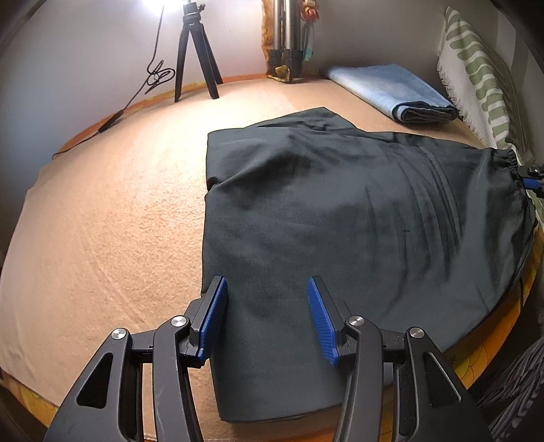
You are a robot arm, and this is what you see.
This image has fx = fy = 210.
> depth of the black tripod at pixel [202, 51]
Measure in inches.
10
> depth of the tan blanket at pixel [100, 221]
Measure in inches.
7
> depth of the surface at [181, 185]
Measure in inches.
7
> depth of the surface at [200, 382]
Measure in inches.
4
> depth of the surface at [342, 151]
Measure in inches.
7
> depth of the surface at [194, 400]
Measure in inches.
3
